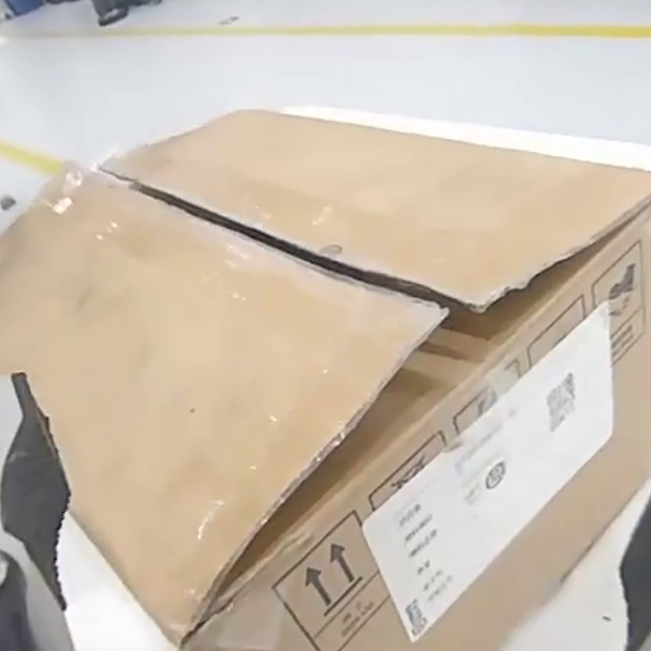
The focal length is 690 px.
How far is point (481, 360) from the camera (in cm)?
22.6
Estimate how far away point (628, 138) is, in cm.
178.5
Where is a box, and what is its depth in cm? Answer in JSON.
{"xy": [347, 383], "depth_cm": 20.5}
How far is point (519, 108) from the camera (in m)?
2.082
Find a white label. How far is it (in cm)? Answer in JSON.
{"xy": [448, 523], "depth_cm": 24.3}
